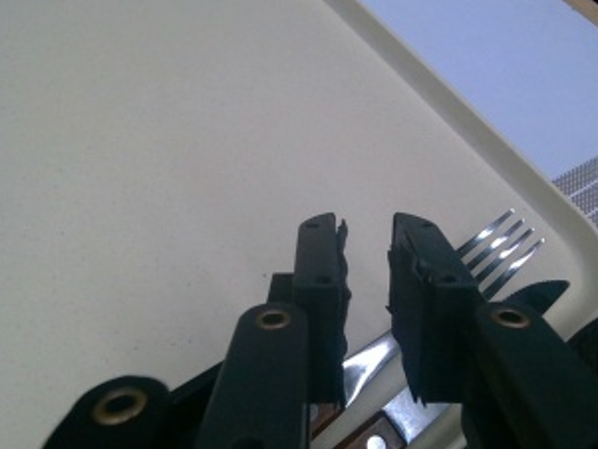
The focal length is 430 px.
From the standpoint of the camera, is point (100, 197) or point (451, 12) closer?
point (100, 197)

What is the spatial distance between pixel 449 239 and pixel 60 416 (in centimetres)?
15.4

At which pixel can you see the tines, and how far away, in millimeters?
[501, 245], 188 millimeters

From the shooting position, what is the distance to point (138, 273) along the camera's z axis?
15.5cm

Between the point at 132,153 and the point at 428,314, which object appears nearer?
the point at 428,314

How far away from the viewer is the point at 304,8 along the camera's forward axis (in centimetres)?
26.0

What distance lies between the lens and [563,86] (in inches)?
10.75

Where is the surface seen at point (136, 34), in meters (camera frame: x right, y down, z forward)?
(-0.082, -0.096, 0.223)

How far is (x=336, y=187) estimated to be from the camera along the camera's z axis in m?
0.190

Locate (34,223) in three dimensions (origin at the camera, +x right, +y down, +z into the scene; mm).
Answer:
(-93, 0, 159)

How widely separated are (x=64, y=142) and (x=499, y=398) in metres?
0.182

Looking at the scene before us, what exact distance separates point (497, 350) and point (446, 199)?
14.5 centimetres

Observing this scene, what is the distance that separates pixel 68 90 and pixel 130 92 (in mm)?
25

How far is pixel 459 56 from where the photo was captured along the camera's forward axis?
0.887 ft

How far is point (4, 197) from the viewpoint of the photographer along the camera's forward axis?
0.162 m

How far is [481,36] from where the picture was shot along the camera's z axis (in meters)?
0.289

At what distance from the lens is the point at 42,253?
153 mm

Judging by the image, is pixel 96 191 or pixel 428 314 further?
pixel 96 191
